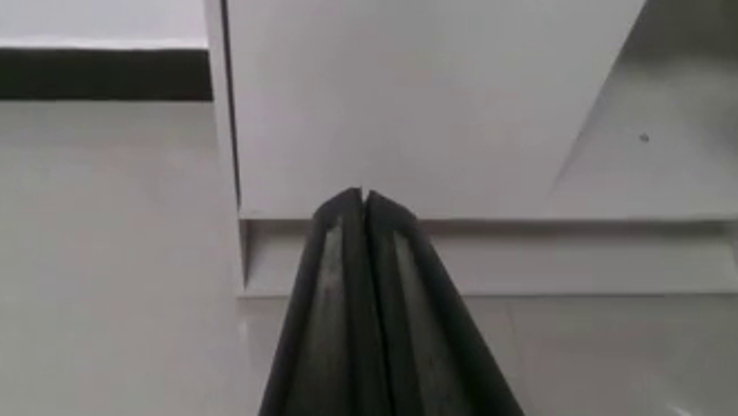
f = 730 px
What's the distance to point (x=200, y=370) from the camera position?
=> About 55.3 centimetres.
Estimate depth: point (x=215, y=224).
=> About 62.5 centimetres.
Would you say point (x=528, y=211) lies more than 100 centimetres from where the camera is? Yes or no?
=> No.
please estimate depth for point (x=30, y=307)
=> About 56.2 centimetres.
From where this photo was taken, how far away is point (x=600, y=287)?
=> About 62.4 centimetres.
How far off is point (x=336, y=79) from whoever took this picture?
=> About 40.3 centimetres.
